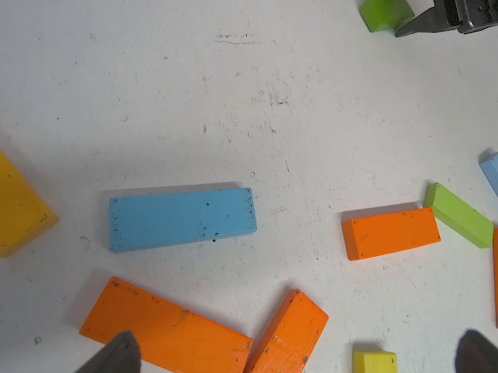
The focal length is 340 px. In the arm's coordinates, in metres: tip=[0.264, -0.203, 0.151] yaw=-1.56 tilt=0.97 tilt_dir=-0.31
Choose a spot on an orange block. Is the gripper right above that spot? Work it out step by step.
Orange block: at (185, 343)
Going straight down, the gripper lands at: (197, 326)
Offset right in the picture ≈ -0.006 m
Offset up in the picture ≈ -0.008 m
Picture right, in the arm's axes = (cos(yaw), sin(yaw)) = (cos(-1.56), sin(-1.56)) = (0.011, -1.000)
Picture up, in the arm's axes = (-sin(yaw), cos(yaw)) = (1.000, 0.011)
Move = offset right · picture right + offset up · picture up = -0.006 · (0.011, -1.000) + (-0.008) · (1.000, 0.011) = (-0.008, 0.006) m
Target = tip + move = (0.264, -0.203) + (-0.008, 0.006) = (0.256, -0.197) m
Distance to move = √((-0.008)² + 0.006²) = 0.010 m
Lined up (within 0.02 m)? 0.010 < 0.02, so yes
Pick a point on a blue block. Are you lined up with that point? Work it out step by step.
Blue block: at (151, 221)
Going straight down, the gripper lands at: (197, 326)
Offset right in the picture ≈ -0.033 m
Offset up in the picture ≈ 0.052 m
Picture right, in the arm's axes = (cos(yaw), sin(yaw)) = (cos(-1.56), sin(-1.56)) = (0.011, -1.000)
Picture up, in the arm's axes = (-sin(yaw), cos(yaw)) = (1.000, 0.011)
Move = offset right · picture right + offset up · picture up = -0.033 · (0.011, -1.000) + 0.052 · (1.000, 0.011) = (0.052, 0.034) m
Target = tip + move = (0.264, -0.203) + (0.052, 0.034) = (0.316, -0.169) m
Distance to move = √(0.052² + 0.034²) = 0.062 m
Lined up (within 0.02 m)? 0.062 ≥ 0.02, so no
